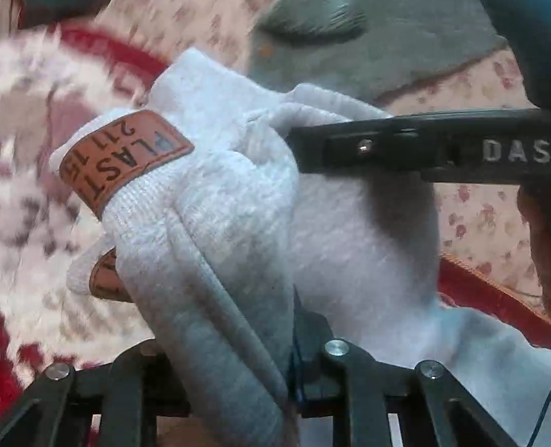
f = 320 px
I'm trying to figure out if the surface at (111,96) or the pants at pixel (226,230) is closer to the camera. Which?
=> The pants at pixel (226,230).
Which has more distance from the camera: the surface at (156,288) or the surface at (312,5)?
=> The surface at (312,5).
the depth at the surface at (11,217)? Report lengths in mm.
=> 203 millimetres.
